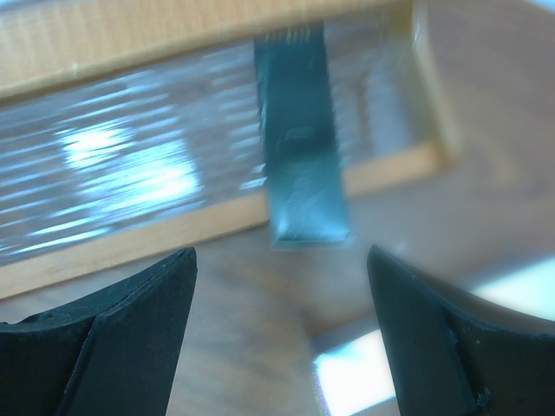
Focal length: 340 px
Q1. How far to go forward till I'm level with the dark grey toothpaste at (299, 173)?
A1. Approx. 5.1 centimeters.

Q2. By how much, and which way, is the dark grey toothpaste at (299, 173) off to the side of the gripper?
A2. 0.9 centimeters right.

